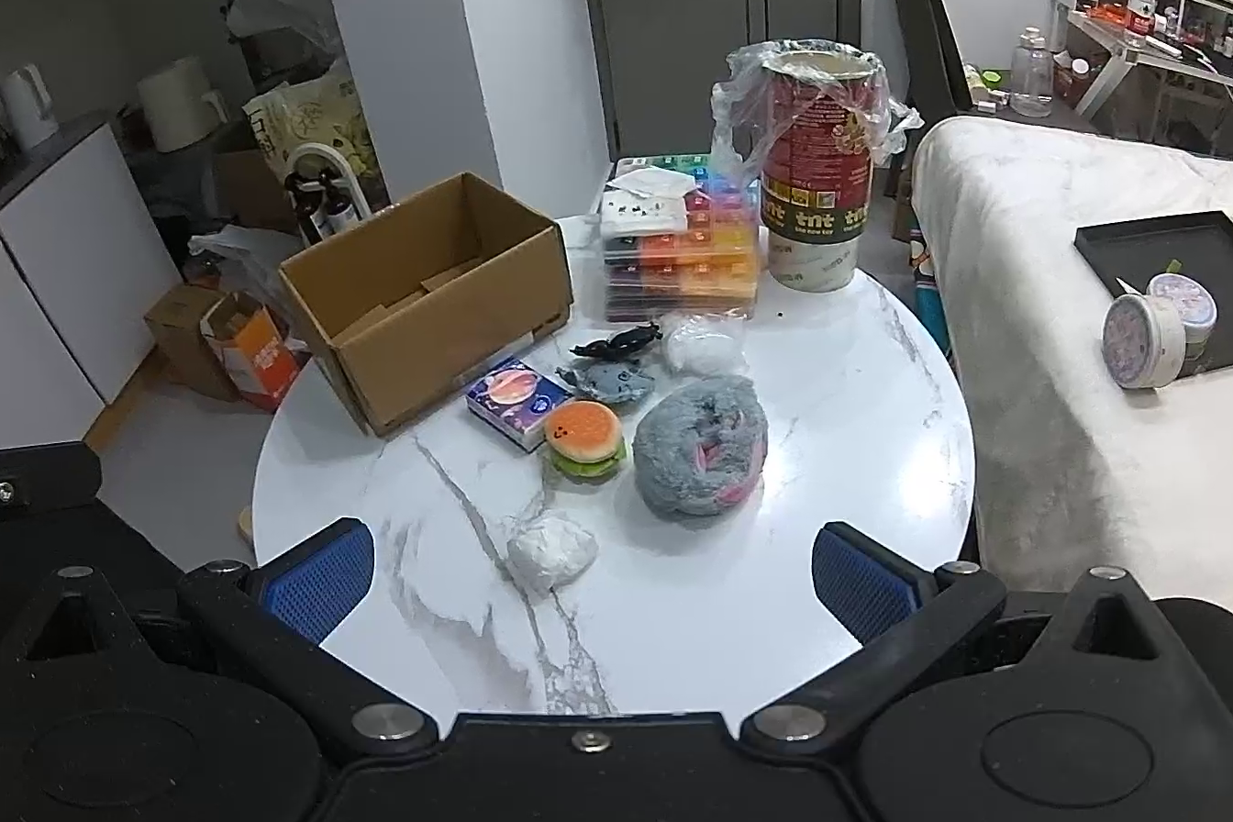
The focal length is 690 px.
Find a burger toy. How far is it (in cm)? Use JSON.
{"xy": [583, 431], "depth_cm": 45.5}
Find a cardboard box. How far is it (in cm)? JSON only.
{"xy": [380, 339], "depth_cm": 46.8}
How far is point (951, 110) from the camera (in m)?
1.401
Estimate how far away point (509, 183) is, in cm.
126.9
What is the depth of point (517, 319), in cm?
53.9
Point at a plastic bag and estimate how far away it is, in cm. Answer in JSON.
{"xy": [752, 107], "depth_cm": 49.7}
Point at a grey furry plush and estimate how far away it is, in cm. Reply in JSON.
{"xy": [701, 443], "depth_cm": 41.0}
